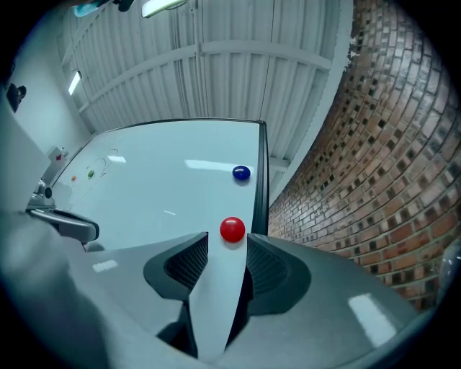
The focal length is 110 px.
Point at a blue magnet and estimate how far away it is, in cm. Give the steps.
Position in the image: (241, 173)
Edges: (232, 173), (250, 173)
Apparent size = 250 - 232 = 18 px
Actual size ≈ 2.9 cm
Distance = focal length · actual size / apparent size = 110 · 2.9 / 18 = 17.7 cm
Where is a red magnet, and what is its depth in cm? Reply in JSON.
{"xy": [233, 229], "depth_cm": 11.9}
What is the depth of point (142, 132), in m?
0.288
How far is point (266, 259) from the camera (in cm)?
6.7
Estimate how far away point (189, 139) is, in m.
0.224
